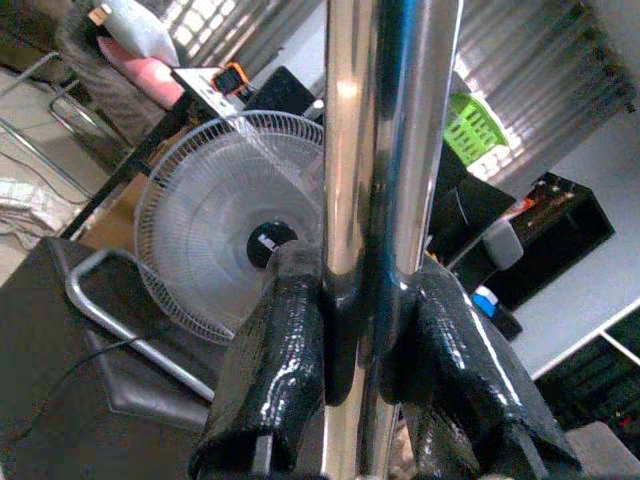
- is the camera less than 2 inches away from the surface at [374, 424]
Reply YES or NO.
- NO
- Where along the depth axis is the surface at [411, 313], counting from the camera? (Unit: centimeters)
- Approximately 7.2 centimeters
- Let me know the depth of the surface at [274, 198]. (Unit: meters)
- Approximately 0.766 meters
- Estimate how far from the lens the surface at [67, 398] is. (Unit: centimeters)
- Approximately 71.3 centimeters
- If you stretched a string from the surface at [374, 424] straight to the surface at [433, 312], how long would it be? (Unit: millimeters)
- Approximately 36 millimeters
